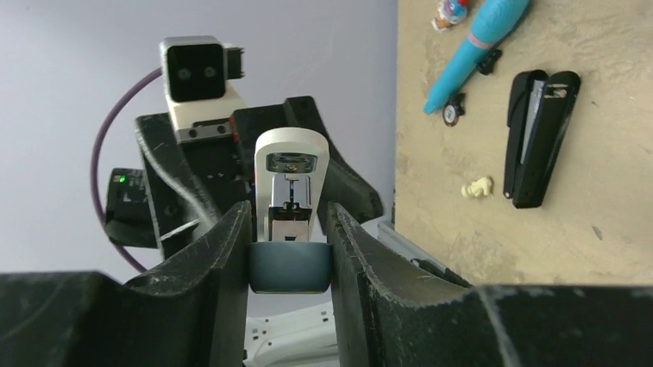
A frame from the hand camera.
Q1. Length of the black stapler located at [542, 91] (longest side)?
(a) 71.9 centimetres
(b) 24.3 centimetres
(c) 41.8 centimetres
(d) 14.1 centimetres
A1. d

